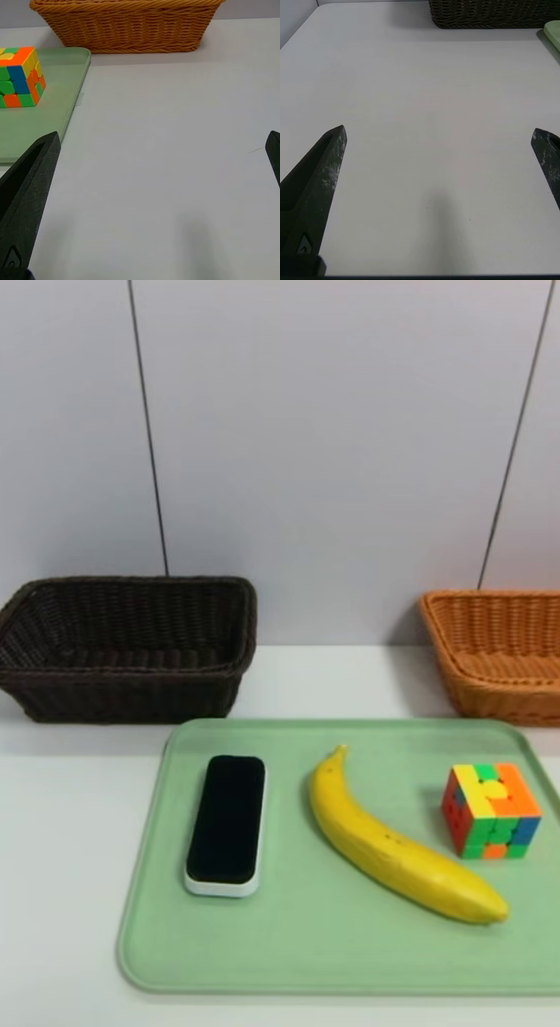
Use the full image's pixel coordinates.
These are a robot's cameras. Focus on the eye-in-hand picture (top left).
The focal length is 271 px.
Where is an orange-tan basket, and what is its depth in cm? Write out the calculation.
Position in the image: (128, 25)
Edge pixels: (50, 26), (207, 26)
Size in the image = 207 - 50 = 157 px
Actual size ≈ 24.3 cm
Distance from the camera = focal length * actual size / size in the image = 271 * 24.3 / 157 = 41.9 cm
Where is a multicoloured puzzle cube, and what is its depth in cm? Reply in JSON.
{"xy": [10, 76], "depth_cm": 30.8}
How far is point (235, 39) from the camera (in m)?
0.484
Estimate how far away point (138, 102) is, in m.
0.338
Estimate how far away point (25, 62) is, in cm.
30.9
